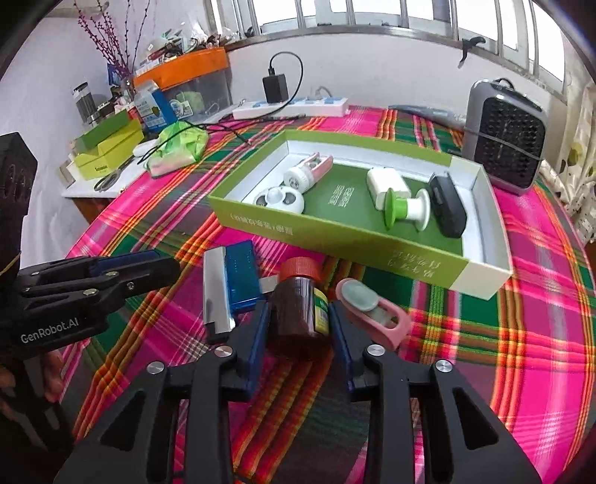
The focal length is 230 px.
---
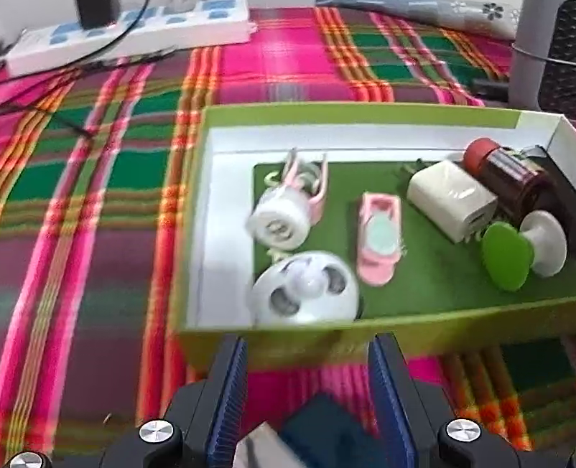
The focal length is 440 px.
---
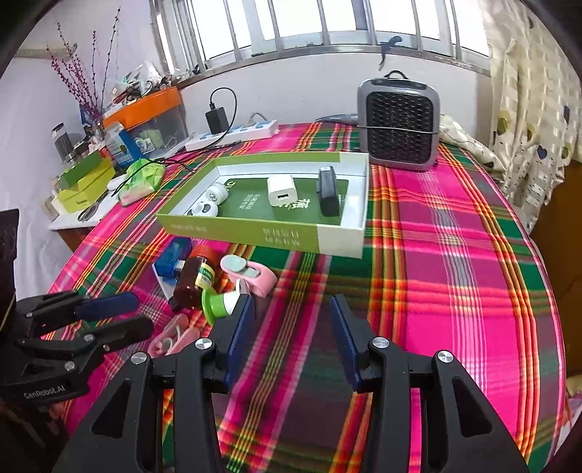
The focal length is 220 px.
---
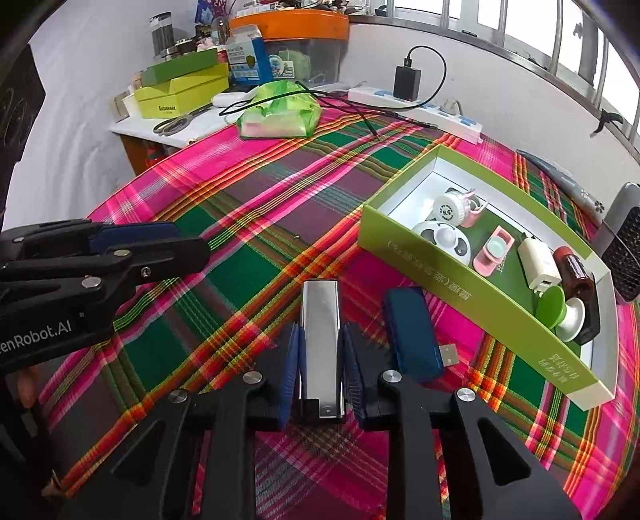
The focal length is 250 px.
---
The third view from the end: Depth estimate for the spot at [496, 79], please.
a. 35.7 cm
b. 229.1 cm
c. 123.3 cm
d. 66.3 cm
a
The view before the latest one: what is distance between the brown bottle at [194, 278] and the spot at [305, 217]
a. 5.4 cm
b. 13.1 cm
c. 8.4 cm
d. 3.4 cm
b
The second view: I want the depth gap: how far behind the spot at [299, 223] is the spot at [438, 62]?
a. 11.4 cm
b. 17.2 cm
b
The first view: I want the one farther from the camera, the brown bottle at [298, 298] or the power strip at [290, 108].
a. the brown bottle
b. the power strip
b
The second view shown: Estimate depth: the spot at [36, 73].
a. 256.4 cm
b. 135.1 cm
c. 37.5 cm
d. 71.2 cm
c
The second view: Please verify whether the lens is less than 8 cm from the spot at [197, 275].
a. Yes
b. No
b
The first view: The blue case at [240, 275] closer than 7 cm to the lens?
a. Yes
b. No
b
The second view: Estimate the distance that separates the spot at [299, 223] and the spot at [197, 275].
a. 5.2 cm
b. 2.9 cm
a
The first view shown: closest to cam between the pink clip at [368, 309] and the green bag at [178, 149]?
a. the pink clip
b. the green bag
a
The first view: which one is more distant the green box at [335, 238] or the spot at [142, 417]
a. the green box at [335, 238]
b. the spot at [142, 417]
a
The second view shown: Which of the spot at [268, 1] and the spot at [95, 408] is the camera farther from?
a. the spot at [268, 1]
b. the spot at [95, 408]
a
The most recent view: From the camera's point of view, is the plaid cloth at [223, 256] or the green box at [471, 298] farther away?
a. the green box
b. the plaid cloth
b
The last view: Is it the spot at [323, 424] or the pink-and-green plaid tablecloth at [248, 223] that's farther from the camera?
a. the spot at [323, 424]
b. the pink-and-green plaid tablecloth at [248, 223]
b
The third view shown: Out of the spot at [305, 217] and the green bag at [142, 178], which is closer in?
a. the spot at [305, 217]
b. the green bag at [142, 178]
a
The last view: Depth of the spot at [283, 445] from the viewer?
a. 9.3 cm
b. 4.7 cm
a
